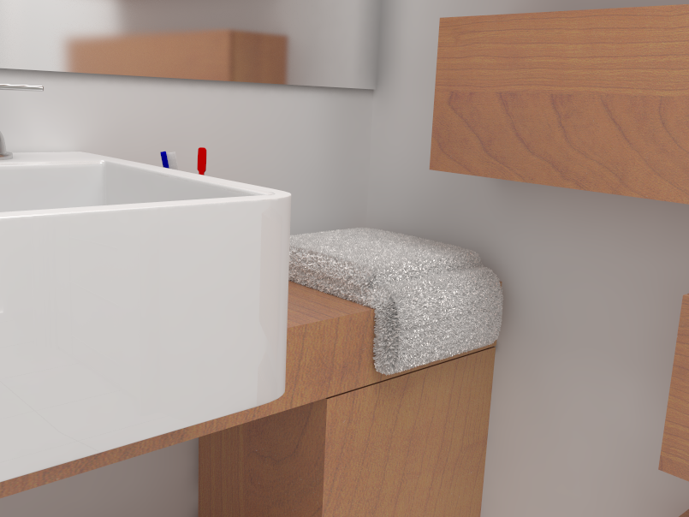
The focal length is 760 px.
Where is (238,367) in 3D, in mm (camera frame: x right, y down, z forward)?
(-107, 110, 765)

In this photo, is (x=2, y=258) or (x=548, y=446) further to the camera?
(x=548, y=446)

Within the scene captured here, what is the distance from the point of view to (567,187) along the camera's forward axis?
3.55 ft

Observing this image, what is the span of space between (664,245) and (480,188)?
1.17ft

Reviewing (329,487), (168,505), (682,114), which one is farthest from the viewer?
(168,505)

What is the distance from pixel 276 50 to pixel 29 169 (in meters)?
0.55

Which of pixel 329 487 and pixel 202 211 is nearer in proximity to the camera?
pixel 202 211

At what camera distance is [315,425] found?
1.16 meters

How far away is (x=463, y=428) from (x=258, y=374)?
0.70 meters

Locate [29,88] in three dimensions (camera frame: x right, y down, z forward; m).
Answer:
(-0.42, -0.23, 1.01)

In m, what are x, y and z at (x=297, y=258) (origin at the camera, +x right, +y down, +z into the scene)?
(-0.08, 0.00, 1.30)

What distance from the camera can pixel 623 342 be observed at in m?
1.22

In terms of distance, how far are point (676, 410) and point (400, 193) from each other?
718 millimetres

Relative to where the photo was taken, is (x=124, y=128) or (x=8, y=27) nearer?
(x=8, y=27)

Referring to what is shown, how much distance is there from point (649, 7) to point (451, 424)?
76cm

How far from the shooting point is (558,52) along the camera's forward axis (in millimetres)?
1071

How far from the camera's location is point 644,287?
1187 millimetres

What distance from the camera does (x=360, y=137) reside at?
1573 millimetres

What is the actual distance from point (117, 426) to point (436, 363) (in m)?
0.71

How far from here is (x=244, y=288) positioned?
0.75 metres

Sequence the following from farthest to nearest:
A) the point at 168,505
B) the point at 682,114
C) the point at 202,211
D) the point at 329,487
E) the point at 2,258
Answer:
the point at 168,505 > the point at 329,487 > the point at 682,114 > the point at 202,211 > the point at 2,258

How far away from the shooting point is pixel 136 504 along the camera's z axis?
4.48 feet

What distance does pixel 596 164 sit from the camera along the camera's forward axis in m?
1.05
